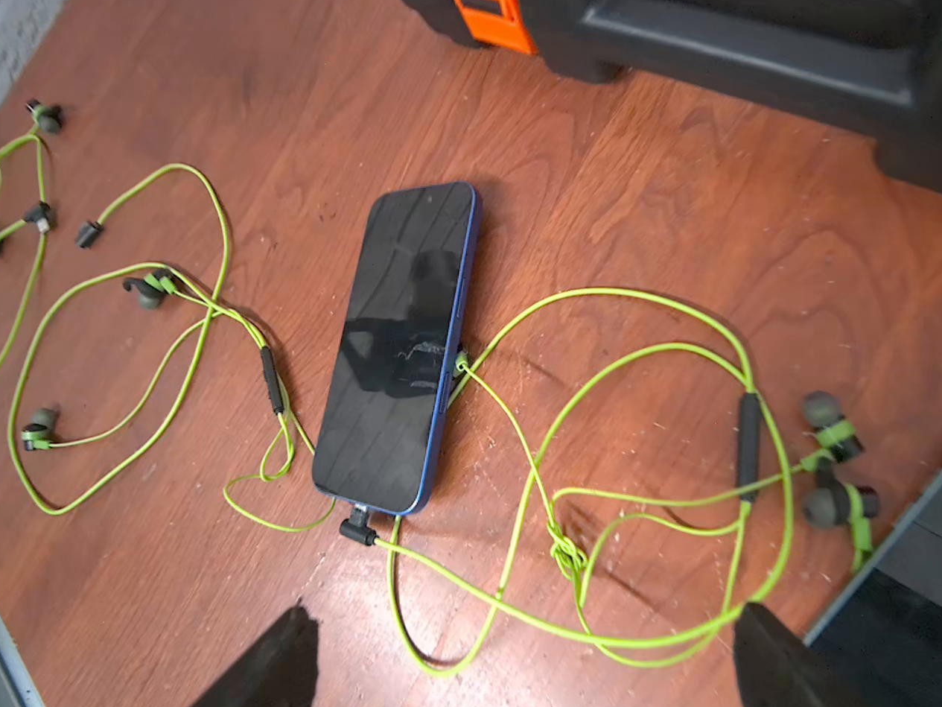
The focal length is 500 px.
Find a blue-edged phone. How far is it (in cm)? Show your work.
Location: (389, 393)
Edges: (366, 507), (430, 186)
Size in the image = sqrt((430 - 366)^2 + (507 - 186)^2) = 327 px
Real size ≈ 14.3 cm
Distance = focal length * real size / size in the image = 500 * 14.3 / 327 = 21.9 cm
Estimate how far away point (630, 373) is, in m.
0.208
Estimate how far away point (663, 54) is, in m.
0.189
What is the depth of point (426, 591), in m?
0.217
